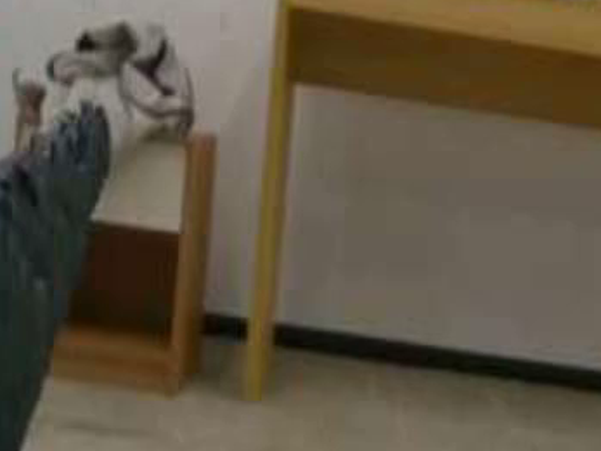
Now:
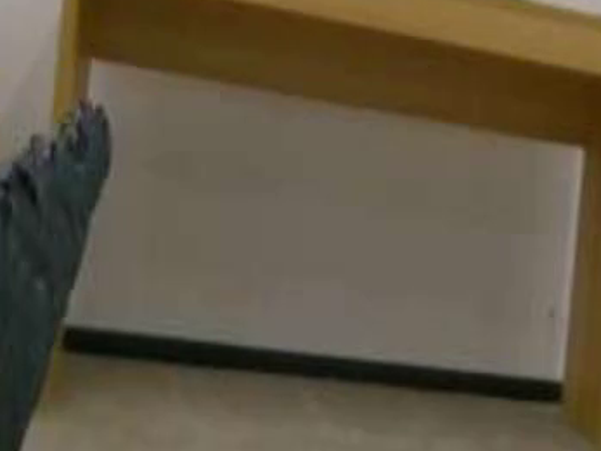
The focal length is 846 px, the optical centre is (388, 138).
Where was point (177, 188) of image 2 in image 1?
[372, 199]
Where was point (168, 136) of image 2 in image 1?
[364, 151]
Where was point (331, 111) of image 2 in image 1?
[514, 126]
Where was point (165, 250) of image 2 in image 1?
[362, 256]
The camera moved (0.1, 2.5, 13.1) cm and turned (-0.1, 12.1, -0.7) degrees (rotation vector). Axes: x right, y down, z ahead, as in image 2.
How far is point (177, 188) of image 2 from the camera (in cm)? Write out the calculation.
Match in image 1: (372, 199)
Lens distortion: small, but non-square pixels can throw off triangulation
Depth by eye ≈ 217.2 cm
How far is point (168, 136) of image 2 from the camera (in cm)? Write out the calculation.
Match in image 1: (364, 151)
Lens distortion: small
Corrected for the turn = (364, 151) rotated by (0.1, -12.1, 0.7) degrees = (181, 148)
Shift in x = 181 - 168 = 13 px
Pixels from centre = 181 - 388 = -207 px
Depth = (focal length · move right - pixels from centre · move ahead) / shift = (846 · 0.1 - (-207) · 13.1) / 13 = (84.6 - (-2711.7)) / 13 = 2796.3 / 13 = 215.1 cm
